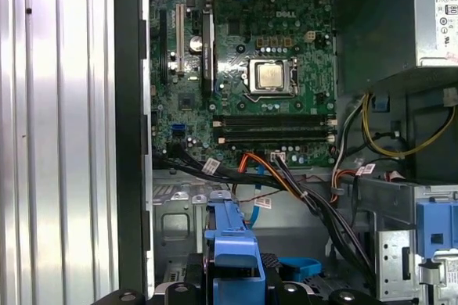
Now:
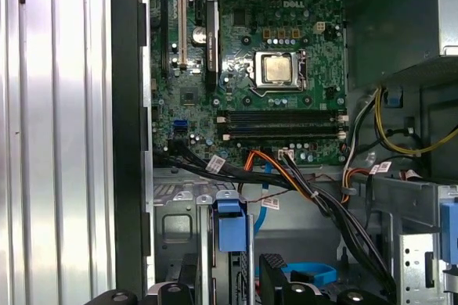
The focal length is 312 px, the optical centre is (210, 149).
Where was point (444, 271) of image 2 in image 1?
[419, 265]
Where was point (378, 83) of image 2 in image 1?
[365, 89]
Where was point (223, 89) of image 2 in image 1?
[219, 95]
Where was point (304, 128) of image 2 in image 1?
[295, 132]
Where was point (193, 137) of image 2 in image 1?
[191, 140]
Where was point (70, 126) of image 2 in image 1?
[73, 129]
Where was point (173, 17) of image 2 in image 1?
[171, 27]
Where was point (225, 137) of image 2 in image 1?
[220, 140]
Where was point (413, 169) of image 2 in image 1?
[398, 170]
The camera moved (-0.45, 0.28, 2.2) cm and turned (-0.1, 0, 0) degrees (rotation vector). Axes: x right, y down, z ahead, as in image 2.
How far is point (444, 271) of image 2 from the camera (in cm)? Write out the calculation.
In image 1: (419, 265)
Lens distortion: small
With the camera's turn undone = (419, 265) rotated by (0.1, 0, 0) degrees = (419, 264)
Parallax in x = 419 - 444 = -25 px
Pixels from centre = 419 - 210 = 209 px
Depth = (focal length × move right - pixels from centre × move ahead) / parallax = (312 × (-0.45) - 209 × 2.2) / (-25) = (-140.4 - 459.8) / (-25) = -600.2 / (-25) = 24.0 cm
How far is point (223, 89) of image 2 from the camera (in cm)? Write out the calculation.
In image 1: (219, 95)
Lens distortion: small
With the camera's turn undone = (219, 95) rotated by (0.1, 0, 0) degrees = (219, 94)
Parallax in y = 94 - 89 = 5 px, too small to triangulate
Depth by eye ≈ 38.3 cm
